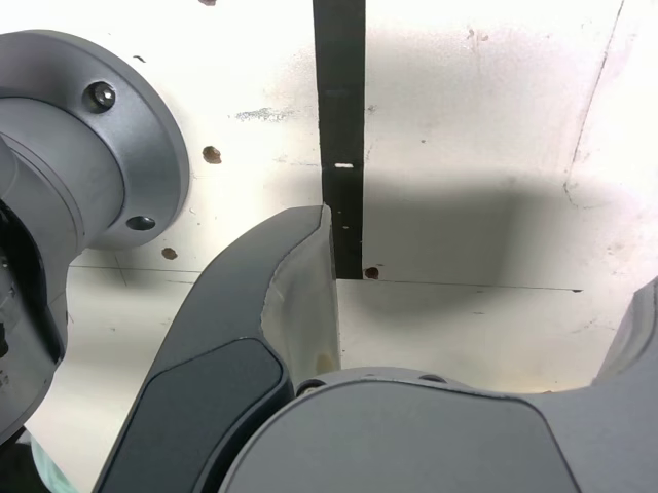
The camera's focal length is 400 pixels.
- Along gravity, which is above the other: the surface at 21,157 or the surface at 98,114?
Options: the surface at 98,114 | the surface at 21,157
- the surface at 21,157
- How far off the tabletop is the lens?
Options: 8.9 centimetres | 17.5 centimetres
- 17.5 centimetres
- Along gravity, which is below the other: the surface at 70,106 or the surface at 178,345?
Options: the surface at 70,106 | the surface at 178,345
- the surface at 70,106
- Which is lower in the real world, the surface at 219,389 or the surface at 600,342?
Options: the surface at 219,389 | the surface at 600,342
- the surface at 600,342
